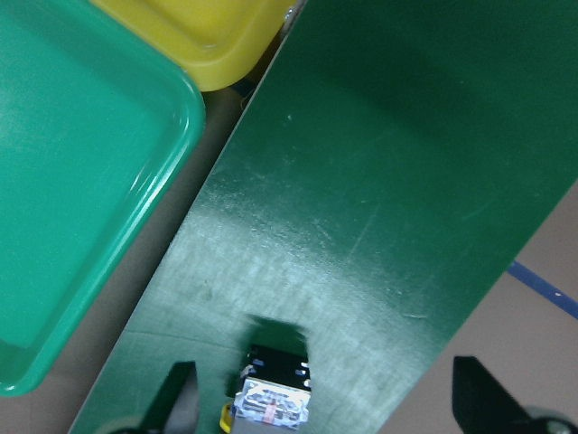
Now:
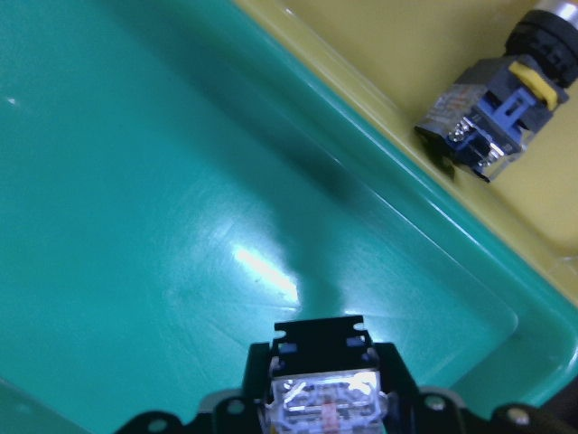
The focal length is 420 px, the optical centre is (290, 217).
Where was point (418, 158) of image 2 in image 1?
out of view
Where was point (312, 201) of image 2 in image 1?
out of view
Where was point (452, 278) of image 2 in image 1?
[101, 66]
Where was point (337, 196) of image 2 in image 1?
out of view
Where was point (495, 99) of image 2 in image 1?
out of view
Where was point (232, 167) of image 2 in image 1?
out of view
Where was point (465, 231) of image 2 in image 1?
out of view
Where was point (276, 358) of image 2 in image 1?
on the gripper
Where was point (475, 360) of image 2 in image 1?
[149, 151]
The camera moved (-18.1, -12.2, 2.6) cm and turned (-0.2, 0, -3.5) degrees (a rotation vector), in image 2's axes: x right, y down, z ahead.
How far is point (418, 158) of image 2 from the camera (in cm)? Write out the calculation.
Same point in image 1: out of view, so can't triangulate
Estimated depth ≈ 16.6 cm
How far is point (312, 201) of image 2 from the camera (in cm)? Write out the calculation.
Same point in image 1: out of view, so can't triangulate
Estimated depth ≈ 19.7 cm
